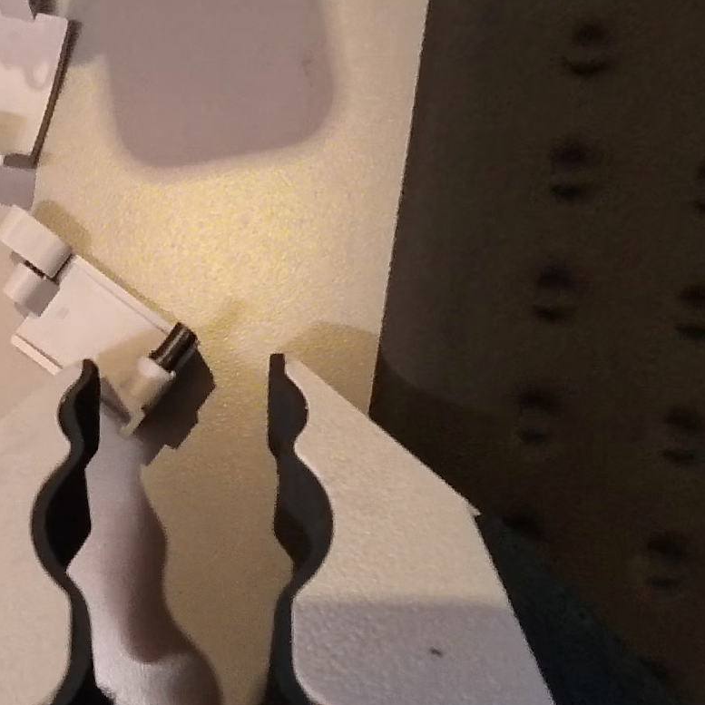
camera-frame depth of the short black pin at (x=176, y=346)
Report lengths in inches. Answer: About 5.2 in from the camera.
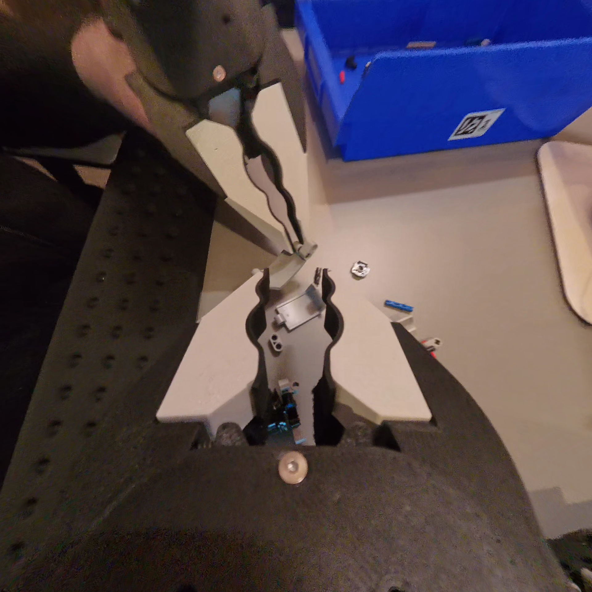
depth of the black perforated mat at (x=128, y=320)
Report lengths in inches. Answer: About 7.4 in from the camera.
